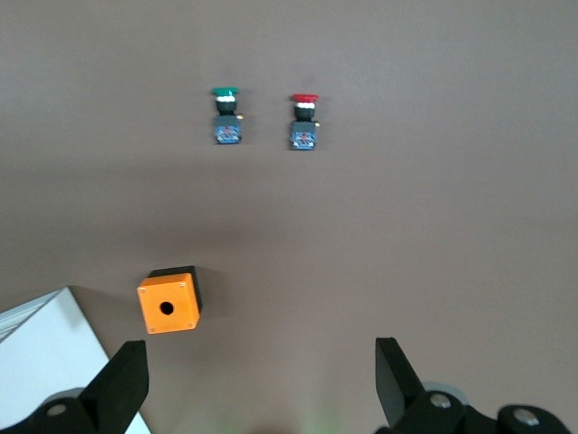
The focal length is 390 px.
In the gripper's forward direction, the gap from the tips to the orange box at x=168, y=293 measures 0.390 metres.
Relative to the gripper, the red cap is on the right.
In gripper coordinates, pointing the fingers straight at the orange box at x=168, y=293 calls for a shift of 0.159 metres left and 0.116 metres down.
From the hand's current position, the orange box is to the left.
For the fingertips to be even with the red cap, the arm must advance 0.399 metres.
